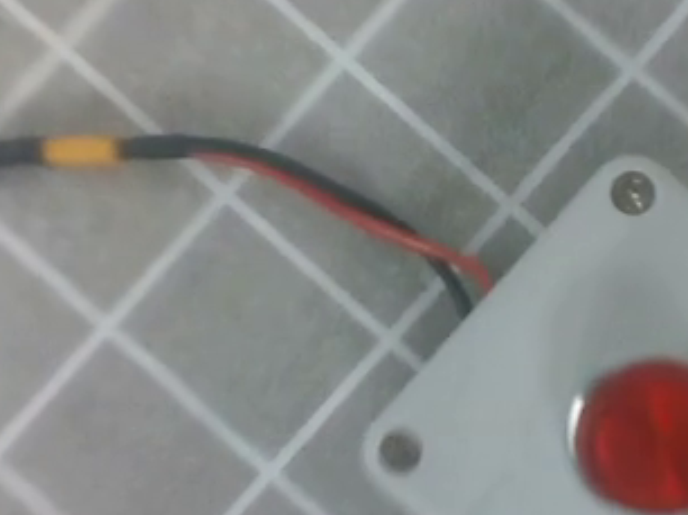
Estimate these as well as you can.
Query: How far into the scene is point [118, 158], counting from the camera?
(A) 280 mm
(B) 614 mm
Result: (A)
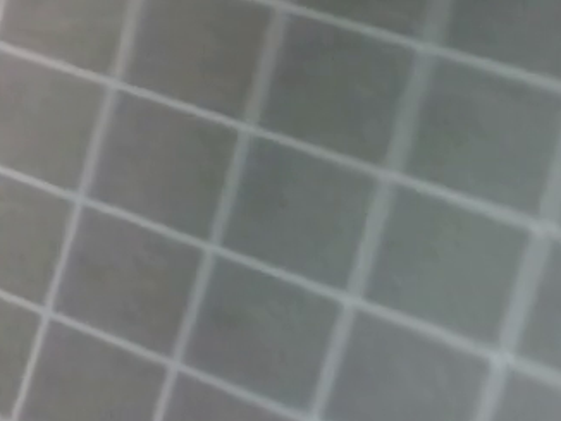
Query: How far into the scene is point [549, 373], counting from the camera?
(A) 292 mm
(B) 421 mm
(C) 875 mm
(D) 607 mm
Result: (A)
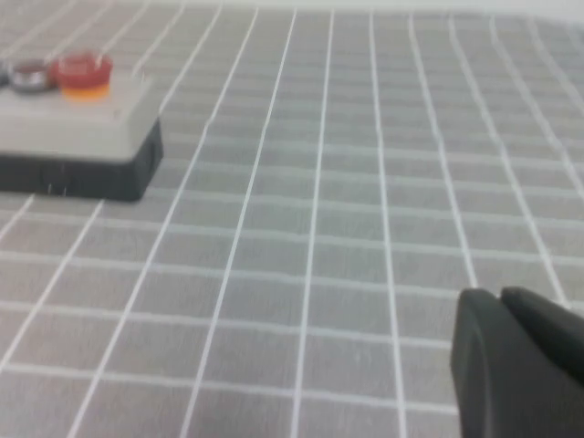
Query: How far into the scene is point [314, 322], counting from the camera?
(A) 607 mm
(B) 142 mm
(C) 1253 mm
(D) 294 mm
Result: (D)
